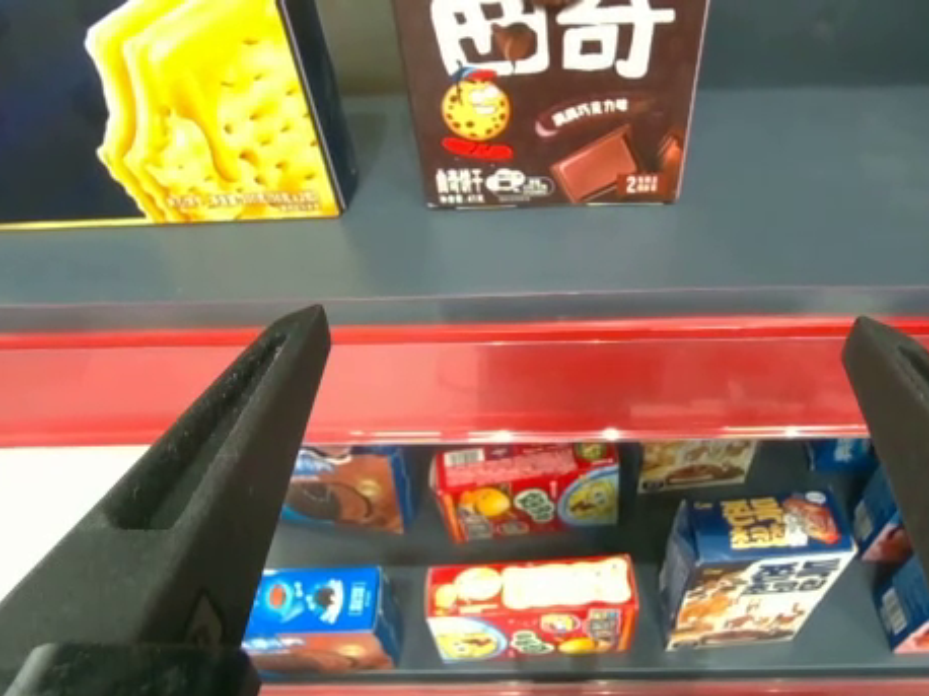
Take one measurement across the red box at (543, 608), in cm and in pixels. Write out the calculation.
Physical size ≈ 15.5 cm
Endpoints: (426, 615), (637, 603)
Apparent size = sqrt((637 - 426)^2 + (615 - 603)^2) = 211 px
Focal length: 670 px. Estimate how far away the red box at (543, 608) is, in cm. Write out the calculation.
Depth = focal length * physical size / apparent size = 670 * 15.5 / 211 = 49.2 cm
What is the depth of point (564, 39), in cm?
19.0
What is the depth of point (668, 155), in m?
0.218
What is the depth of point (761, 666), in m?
0.543
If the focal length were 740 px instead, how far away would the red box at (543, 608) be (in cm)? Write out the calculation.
Depth = focal length * physical size / apparent size = 740 * 15.5 / 211 = 54.4 cm
